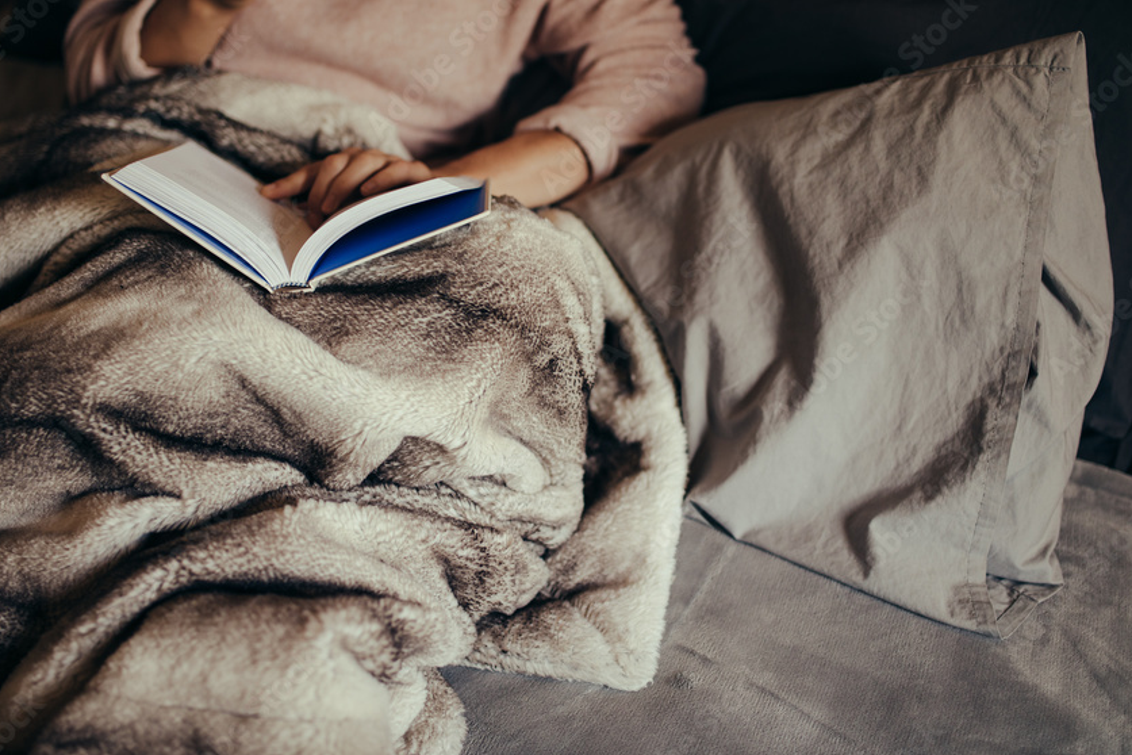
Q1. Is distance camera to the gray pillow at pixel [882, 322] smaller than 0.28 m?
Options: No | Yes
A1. No

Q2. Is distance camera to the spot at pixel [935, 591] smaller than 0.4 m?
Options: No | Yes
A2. No

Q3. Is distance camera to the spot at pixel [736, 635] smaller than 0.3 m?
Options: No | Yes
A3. No

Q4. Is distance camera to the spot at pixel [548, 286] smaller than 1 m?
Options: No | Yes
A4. Yes

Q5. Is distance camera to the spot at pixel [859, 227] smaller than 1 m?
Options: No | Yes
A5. Yes

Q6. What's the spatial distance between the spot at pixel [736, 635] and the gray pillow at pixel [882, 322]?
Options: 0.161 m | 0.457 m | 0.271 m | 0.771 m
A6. 0.271 m

